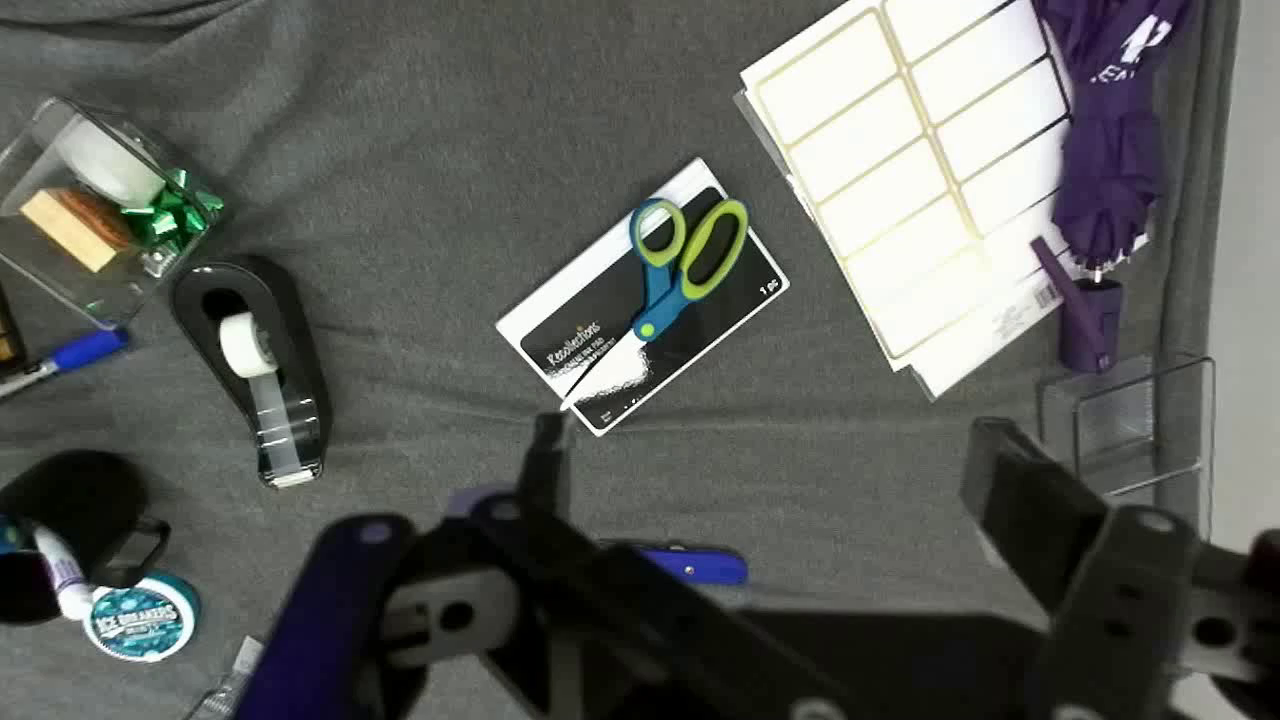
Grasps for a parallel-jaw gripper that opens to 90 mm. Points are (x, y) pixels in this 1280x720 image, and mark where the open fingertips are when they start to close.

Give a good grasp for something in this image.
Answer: [[212, 380], [324, 347]]

